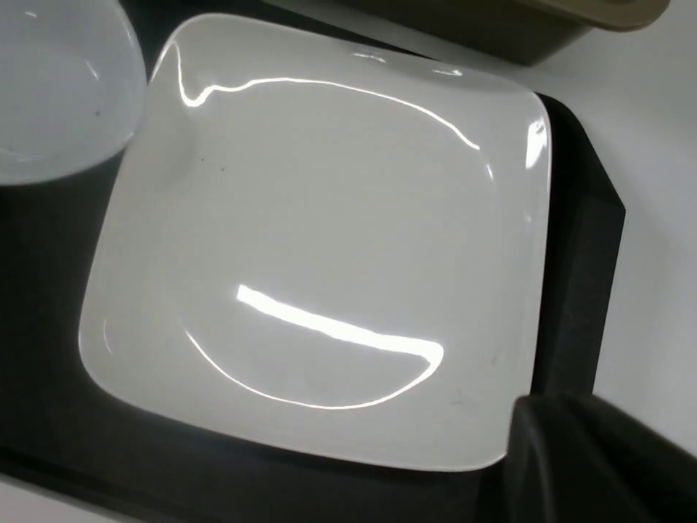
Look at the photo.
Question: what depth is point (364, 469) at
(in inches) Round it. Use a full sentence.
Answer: From the viewpoint of this photo, point (364, 469) is 14 inches away.

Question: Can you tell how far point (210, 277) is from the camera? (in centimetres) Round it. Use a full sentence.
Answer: Point (210, 277) has a depth from the camera of 37 centimetres.

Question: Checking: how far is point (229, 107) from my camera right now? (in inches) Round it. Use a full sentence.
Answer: The camera sees point (229, 107) at a depth of 16 inches.

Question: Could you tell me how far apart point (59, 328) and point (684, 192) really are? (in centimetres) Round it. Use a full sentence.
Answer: Measured point to point, point (59, 328) and point (684, 192) are 40 centimetres apart.

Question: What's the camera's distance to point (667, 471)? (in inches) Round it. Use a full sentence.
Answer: The camera is separated from point (667, 471) by 4 inches.

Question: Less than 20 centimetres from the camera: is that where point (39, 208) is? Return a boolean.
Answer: False

